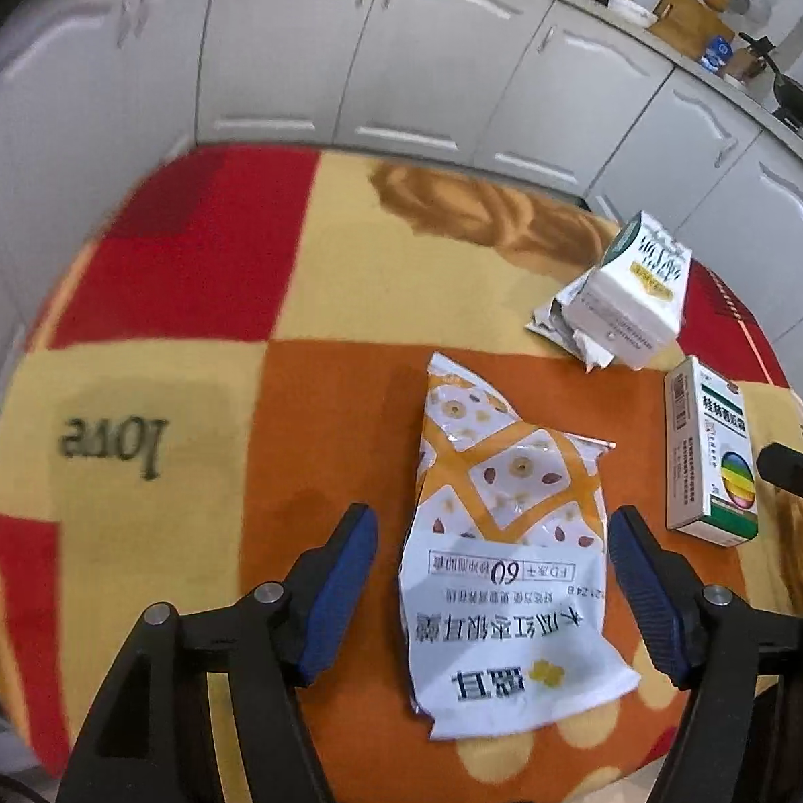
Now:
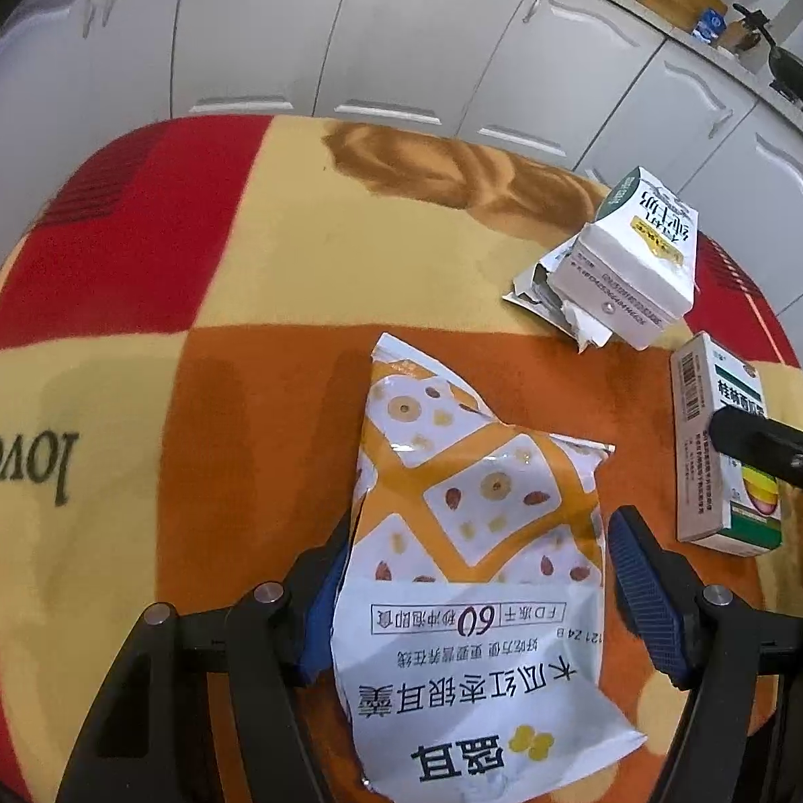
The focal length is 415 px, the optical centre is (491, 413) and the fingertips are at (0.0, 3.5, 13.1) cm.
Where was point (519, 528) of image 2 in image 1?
[539, 502]
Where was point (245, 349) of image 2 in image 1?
[317, 358]
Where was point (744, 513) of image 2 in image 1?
[722, 505]
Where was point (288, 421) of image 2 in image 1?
[358, 417]
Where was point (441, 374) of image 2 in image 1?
[479, 385]
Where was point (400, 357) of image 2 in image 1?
[448, 372]
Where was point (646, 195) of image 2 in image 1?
[645, 239]
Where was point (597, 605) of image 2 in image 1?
[599, 568]
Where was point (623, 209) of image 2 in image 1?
[624, 255]
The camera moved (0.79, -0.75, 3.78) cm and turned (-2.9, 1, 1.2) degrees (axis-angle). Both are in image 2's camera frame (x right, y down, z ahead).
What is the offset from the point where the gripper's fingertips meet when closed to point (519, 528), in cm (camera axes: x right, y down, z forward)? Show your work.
Match in image 1: (539, 502)
Lens distortion: small
Corrected for the turn = (539, 502) rotated by (2.9, -1, -1.2) degrees = (533, 479)
Shift in y = 479 - 528 = -49 px
Pixels from centre = 479 - 413 = 66 px
Depth = (focal length * move down - pixels from centre * move ahead) / shift = (415 * (-0.75) - 66 * 3.78) / (-49) = (-311.25 - 249.48) / (-49) = -560.73 / (-49) = 11.4 cm
Right of the camera = (x - centre x) * depth / focal length = (519 - 491) * 11.4 / 415 = 0.8 cm
Down from the camera = (y - centre y) * depth / focal length = (528 - 413) * 11.4 / 415 = 3.2 cm
Offset = (right, down, depth) - fingertips = (0.8, 3.2, 11.4) - (0.0, 3.5, 13.1) = (0.8, -0.3, -1.7) cm
Between the fingers? yes
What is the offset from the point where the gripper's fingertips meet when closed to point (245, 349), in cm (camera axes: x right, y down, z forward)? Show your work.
Match in image 1: (317, 358)
Lens distortion: too large to triangulate
Depth by eye ≈ 12.2 cm
Right of the camera ≈ -8.4 cm
Down from the camera ≈ -2.2 cm
Offset = (right, down, depth) - fingertips = (-8.4, -2.2, 12.2) - (0.0, 3.5, 13.1) = (-8.4, -5.7, -0.9) cm
Between the fingers? no
